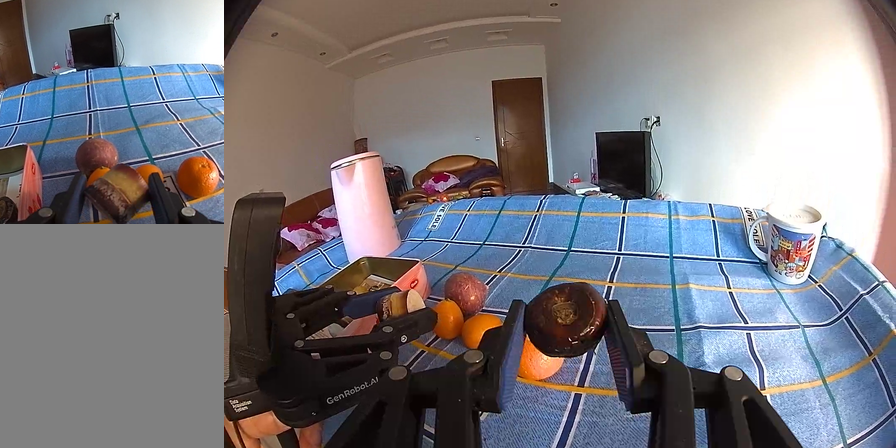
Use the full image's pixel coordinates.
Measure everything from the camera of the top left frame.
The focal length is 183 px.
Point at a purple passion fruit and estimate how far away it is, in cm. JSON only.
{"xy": [97, 155], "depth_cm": 18.8}
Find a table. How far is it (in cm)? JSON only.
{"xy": [152, 112], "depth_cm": 34.3}
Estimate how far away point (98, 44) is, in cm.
160.9
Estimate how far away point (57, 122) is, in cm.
33.5
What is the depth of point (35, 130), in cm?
32.1
